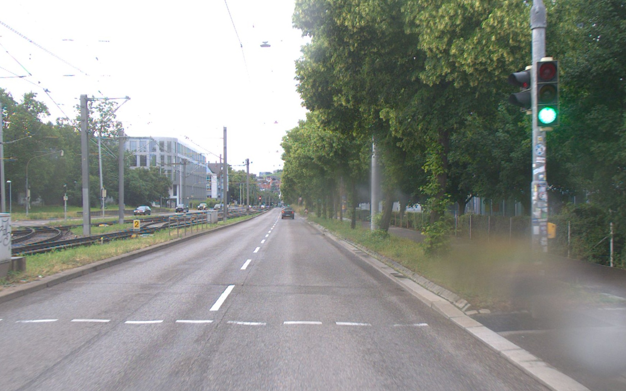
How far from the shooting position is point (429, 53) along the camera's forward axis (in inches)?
528

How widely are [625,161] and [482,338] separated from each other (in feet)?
27.6

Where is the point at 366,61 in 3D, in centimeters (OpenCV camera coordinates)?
(149, -355, 1726)

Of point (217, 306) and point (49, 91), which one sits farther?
point (49, 91)

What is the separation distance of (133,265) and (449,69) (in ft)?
29.3

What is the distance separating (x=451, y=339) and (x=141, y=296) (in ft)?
17.9

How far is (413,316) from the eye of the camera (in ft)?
29.0

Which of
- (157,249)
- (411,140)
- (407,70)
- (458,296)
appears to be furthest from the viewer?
(411,140)

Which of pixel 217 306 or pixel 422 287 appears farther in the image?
pixel 422 287

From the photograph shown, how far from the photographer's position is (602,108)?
1475 centimetres

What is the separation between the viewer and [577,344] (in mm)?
6716

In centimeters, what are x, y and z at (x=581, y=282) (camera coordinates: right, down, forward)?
(509, 158, 1180)

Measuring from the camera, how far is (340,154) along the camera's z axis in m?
36.0

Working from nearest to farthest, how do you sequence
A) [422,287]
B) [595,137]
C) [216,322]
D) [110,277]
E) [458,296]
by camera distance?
[216,322] → [458,296] → [422,287] → [110,277] → [595,137]

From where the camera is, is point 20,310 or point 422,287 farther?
point 422,287

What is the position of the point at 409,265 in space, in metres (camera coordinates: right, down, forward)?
(2.27, 1.57, 14.55)

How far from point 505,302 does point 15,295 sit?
302 inches

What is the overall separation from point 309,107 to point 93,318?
10.7 meters

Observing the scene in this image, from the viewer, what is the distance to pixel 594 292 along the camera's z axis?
10.4 metres

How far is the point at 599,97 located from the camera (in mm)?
15377

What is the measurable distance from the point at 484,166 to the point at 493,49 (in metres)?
15.3

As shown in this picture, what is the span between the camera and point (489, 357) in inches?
254

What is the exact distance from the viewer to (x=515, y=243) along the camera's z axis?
79.4 ft
